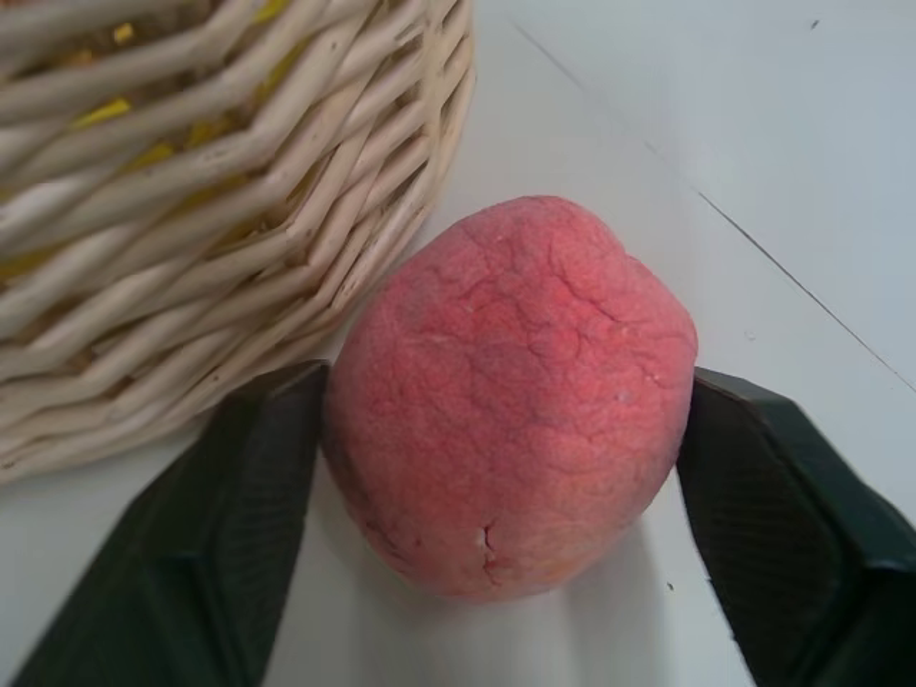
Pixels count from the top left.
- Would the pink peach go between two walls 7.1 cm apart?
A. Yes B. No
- A.
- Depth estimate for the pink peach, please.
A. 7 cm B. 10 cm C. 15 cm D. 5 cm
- A.
